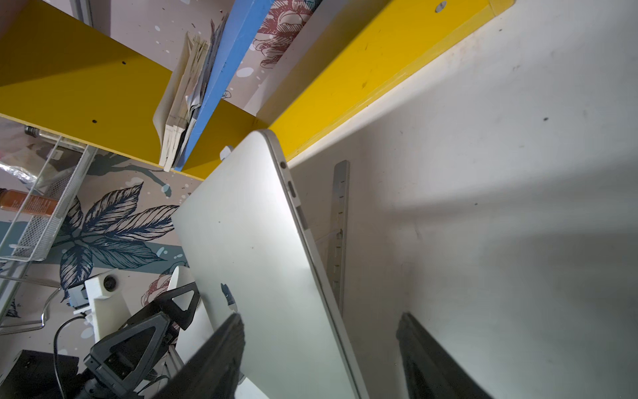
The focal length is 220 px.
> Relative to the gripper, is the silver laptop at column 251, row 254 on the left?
yep
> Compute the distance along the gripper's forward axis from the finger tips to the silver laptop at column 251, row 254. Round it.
About 6 centimeters.
